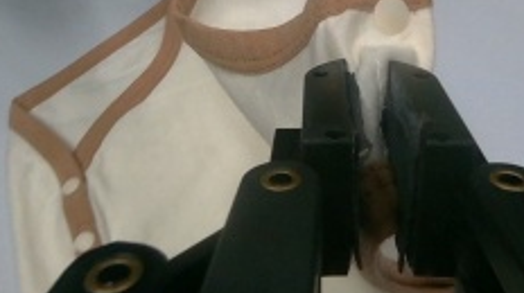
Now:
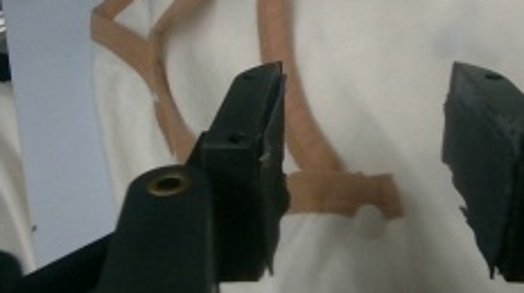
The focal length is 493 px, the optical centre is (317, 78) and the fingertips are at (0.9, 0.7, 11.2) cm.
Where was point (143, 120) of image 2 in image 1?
[50, 207]
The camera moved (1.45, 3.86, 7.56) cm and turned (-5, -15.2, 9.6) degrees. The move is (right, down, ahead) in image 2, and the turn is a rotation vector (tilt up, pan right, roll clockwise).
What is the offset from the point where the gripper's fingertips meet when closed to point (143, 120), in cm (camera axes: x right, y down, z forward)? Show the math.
Same point in image 1: (50, 207)
Lens distortion: small
Without the rotation = (50, 207) rotated by (5, 15.2, -9.6) degrees = (222, 180)
Parallax in x = 222 - 143 = 79 px
Pixels from centre = 222 - 317 = -95 px
Depth = (focal length · move right - pixels from centre · move ahead) / parallax = (493 · 1.45 - (-95) · 7.56) / 79 = (714.85 - (-718.2)) / 79 = 1433.05 / 79 = 18.1 cm
Right of the camera = (x - centre x) · depth / focal length = (143 - 317) · 18.1 / 493 = -6.4 cm
Down from the camera = (y - centre y) · depth / focal length = (120 - 78) · 18.1 / 493 = 1.5 cm
From the fingertips = (right, down, depth) - fingertips = (-6.4, 1.5, 18.1) - (0.9, 0.7, 11.2) = (-7.3, 0.8, 6.9) cm
Is that point where the fingertips would close? no
